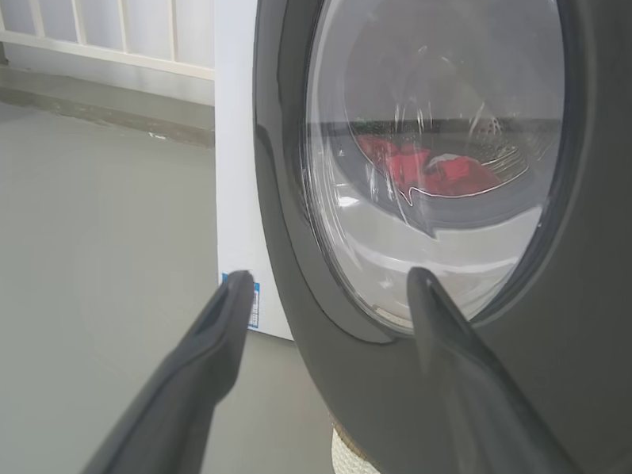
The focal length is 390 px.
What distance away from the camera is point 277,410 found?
1.820ft

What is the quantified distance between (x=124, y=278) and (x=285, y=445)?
41.2cm

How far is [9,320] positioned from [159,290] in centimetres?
22.0

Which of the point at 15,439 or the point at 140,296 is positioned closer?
the point at 15,439

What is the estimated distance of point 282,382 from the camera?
1.947 feet

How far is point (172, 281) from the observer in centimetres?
71.8

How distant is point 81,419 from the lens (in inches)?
19.41

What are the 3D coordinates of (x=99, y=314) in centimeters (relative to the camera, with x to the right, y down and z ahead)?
(-34.9, 12.6, 63.0)

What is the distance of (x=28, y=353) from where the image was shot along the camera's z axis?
1.808 feet

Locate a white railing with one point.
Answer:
(82, 3)

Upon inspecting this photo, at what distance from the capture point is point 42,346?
565 mm

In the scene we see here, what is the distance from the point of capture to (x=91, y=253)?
0.740m

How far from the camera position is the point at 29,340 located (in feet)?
1.869

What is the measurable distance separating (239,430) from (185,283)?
299 mm

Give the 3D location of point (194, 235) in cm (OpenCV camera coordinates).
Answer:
(-25.7, -0.1, 83.6)

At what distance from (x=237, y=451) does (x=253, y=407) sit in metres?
0.064
